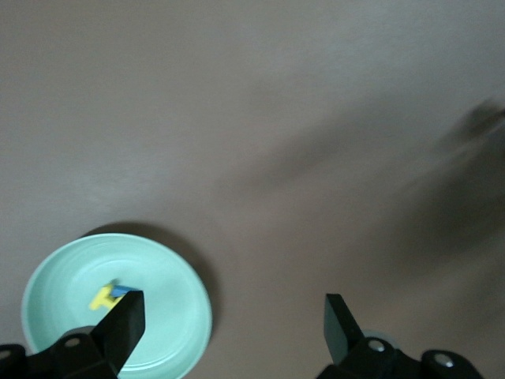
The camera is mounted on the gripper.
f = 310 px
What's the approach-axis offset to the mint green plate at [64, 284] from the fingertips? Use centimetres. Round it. 17 cm
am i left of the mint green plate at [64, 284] No
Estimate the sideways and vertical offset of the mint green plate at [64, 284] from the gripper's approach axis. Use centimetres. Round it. 20 cm to the left and 6 cm down
